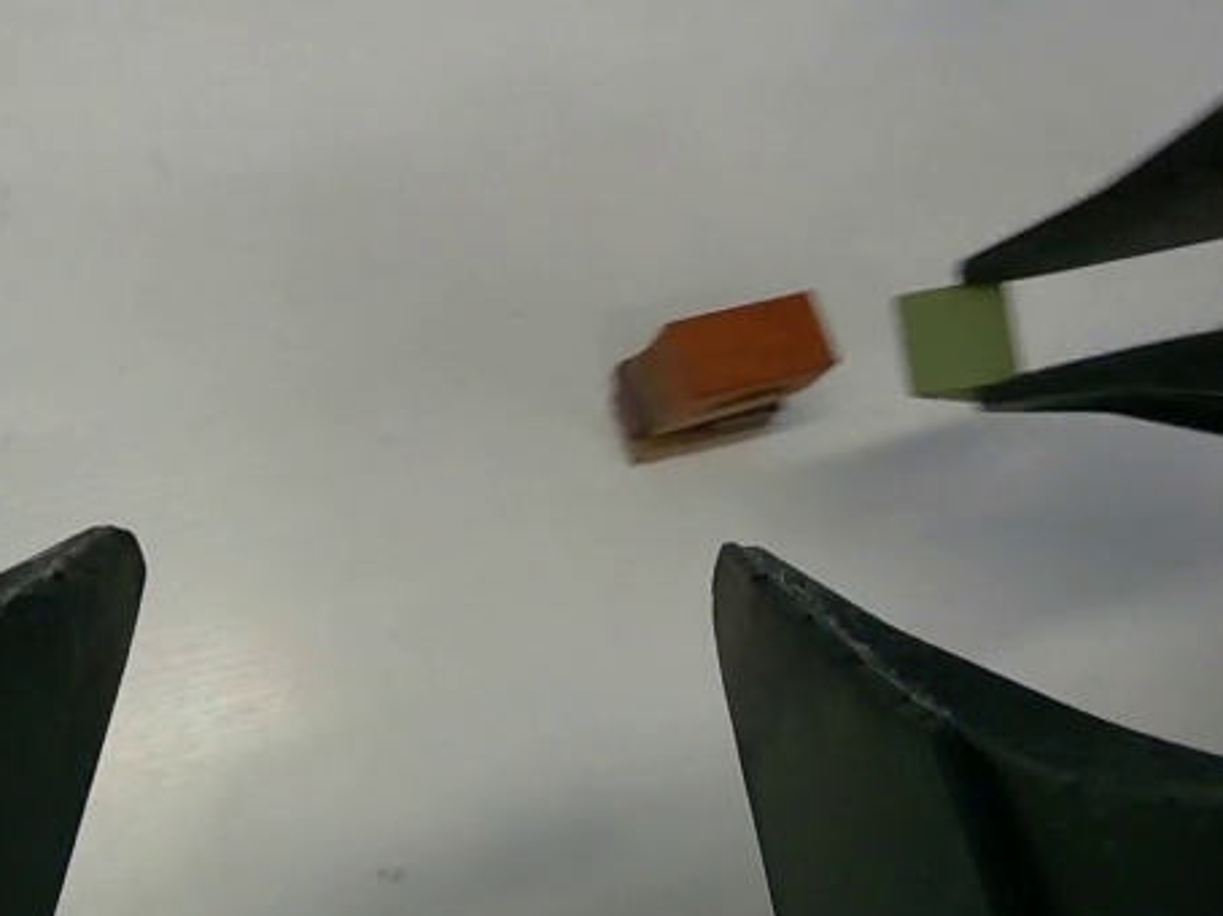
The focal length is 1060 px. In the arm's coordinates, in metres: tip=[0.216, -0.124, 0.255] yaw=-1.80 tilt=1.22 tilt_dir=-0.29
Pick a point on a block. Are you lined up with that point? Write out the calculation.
Block: pixel (957, 330)
Going straight down, the gripper lands at: (344, 707)
Gap right in the image ≈ 0.151 m
Gap up in the image ≈ 0.087 m
Image right, in the arm's axes = (cos(yaw), sin(yaw)) = (cos(-1.80), sin(-1.80)) = (-0.227, -0.974)
Image up, in the arm's axes = (-sin(yaw), cos(yaw)) = (0.974, -0.227)
Move = gap right × image right + gap up × image up = 0.151 × (-0.227, -0.974) + 0.087 × (0.974, -0.227) = (0.050, -0.167) m
Goal = tip + move = (0.216, -0.124) + (0.050, -0.167) = (0.266, -0.291) m
Distance to move = √(0.050² + (-0.167)²) = 0.174 m
Lined up (within 0.02 m)? 0.174 ≥ 0.02, so no
